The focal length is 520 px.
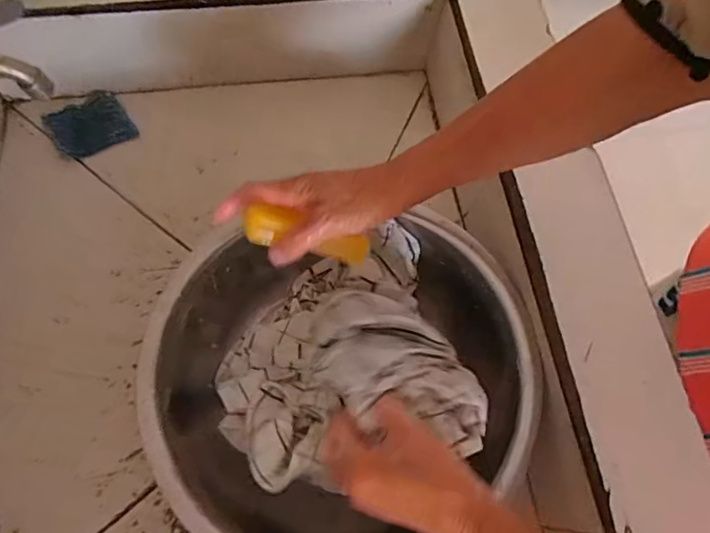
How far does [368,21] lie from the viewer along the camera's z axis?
62.6 cm

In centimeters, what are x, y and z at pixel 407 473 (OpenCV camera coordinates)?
(3.5, 13.8, 35.0)

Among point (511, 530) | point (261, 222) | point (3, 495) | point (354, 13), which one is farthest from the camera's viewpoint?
point (354, 13)

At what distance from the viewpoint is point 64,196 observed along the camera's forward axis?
61.7cm

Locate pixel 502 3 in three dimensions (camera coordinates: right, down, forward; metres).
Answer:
(0.241, -0.429, 0.855)

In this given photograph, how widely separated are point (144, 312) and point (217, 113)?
26.5 centimetres

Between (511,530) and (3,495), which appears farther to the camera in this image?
(3,495)

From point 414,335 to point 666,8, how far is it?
281mm

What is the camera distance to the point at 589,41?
0.325 m

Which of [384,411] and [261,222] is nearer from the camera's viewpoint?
[384,411]

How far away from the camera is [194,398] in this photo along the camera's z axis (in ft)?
1.760

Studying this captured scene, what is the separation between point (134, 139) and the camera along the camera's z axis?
64.5cm

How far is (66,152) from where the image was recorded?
0.636 meters

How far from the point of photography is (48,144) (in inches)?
25.14

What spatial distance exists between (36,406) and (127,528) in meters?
0.155

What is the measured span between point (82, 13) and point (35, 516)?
508 mm

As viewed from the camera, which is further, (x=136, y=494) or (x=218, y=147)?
(x=218, y=147)

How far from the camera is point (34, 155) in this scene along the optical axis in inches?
24.69

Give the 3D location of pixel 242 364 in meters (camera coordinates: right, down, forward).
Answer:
(-0.116, 0.101, 0.541)

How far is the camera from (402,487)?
13.48 inches

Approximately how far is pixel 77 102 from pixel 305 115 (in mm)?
287

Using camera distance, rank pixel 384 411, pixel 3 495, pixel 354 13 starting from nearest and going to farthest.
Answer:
pixel 384 411, pixel 3 495, pixel 354 13

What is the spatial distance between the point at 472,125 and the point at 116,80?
1.592 feet
